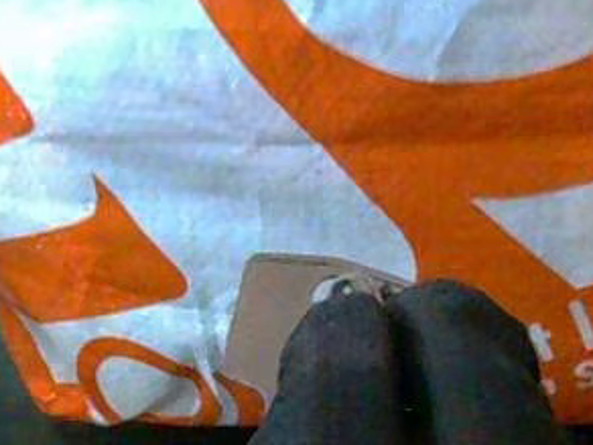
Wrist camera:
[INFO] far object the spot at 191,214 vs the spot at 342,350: the spot at 191,214
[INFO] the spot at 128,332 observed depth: 28.3 cm
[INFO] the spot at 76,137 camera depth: 24.0 cm
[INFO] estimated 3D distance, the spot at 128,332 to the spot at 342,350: 21.5 cm
